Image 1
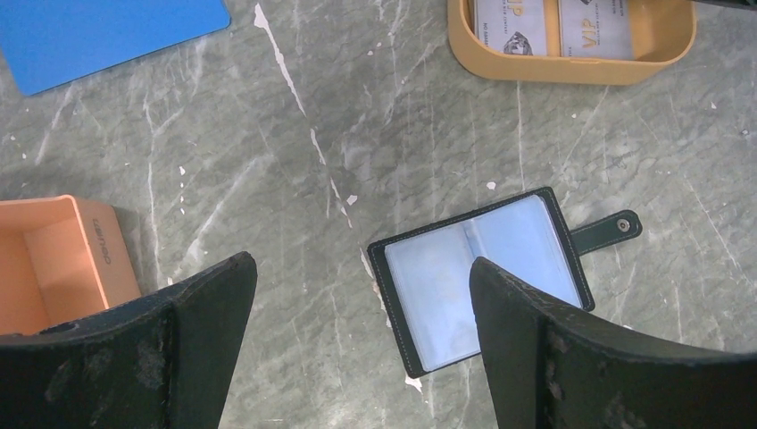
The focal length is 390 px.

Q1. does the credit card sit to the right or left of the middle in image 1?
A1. Right

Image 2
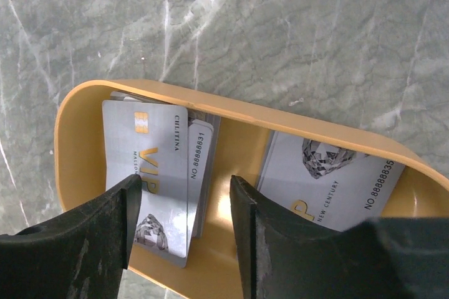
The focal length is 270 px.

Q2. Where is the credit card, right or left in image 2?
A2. Left

